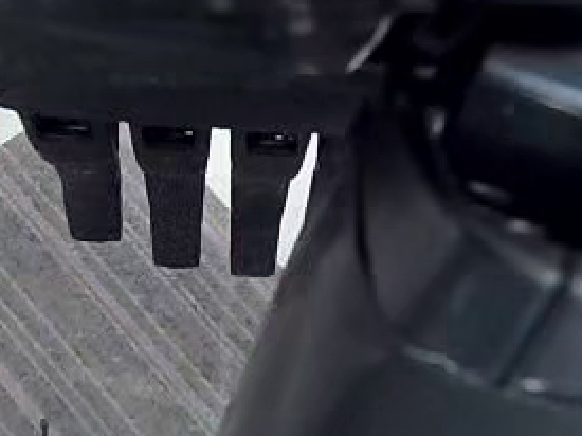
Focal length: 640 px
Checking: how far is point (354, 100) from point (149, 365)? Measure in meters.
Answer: Around 0.558 meters.
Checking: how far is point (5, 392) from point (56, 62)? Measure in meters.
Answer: Around 0.587 meters.
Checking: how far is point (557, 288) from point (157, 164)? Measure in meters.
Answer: Around 0.089 meters.
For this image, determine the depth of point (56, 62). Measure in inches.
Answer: Around 2.5 inches.
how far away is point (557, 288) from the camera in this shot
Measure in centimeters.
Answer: Around 4.8 centimeters.
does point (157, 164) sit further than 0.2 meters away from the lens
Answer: No.
